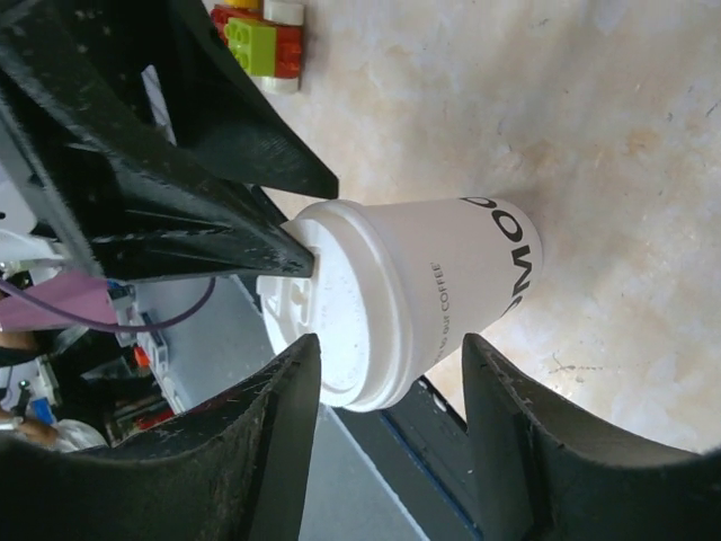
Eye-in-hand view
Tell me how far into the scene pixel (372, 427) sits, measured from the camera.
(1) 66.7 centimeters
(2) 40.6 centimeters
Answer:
2
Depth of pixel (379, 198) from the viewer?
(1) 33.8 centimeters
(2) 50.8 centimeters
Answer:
1
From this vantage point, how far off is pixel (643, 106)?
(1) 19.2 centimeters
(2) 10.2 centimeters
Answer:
1
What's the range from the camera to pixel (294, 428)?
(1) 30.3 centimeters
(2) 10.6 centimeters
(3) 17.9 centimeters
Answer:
2
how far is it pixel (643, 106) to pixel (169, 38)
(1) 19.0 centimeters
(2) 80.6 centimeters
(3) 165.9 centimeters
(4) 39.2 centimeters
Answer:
1
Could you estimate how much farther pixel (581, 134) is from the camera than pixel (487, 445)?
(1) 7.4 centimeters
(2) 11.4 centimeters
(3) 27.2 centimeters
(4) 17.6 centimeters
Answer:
2
